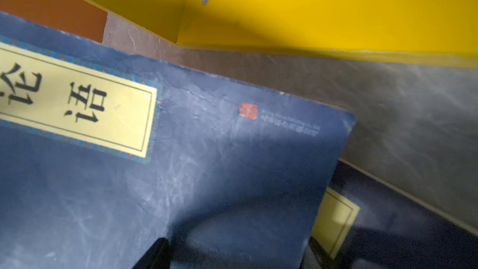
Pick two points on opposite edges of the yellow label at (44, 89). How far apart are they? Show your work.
Actual size ≈ 2.9 cm
Opposite edges: (34, 127), (53, 58)
Apparent size = sqrt((53 - 34)^2 + (127 - 58)^2) = 72 px
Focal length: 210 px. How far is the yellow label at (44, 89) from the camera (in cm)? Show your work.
Depth = focal length * actual size / apparent size = 210 * 2.9 / 72 = 8.5 cm
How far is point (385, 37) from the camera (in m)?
0.089
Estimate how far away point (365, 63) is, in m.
0.102
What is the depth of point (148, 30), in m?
0.184
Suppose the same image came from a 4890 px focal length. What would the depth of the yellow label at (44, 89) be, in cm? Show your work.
Depth = focal length * actual size / apparent size = 4890 * 2.9 / 72 = 197.0 cm
